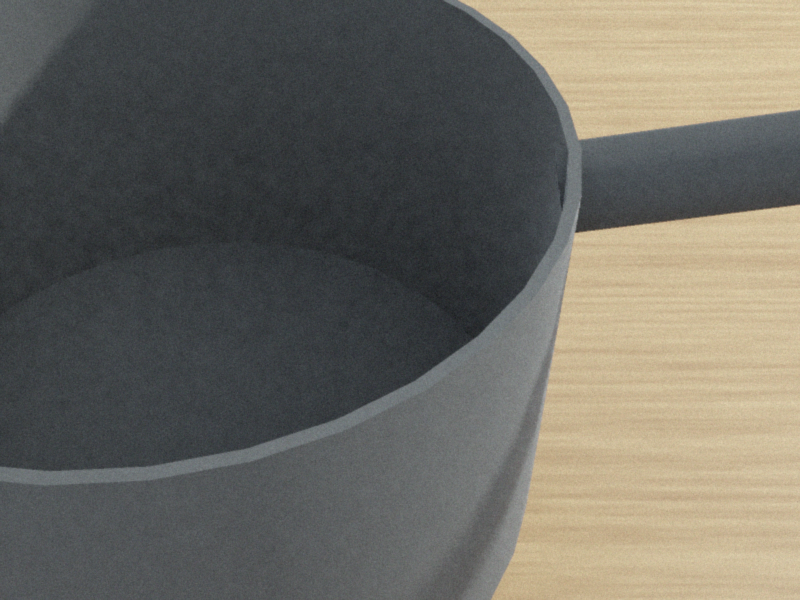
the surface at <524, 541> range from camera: 323 millimeters
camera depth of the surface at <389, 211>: 380 millimeters
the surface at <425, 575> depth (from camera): 258 millimeters
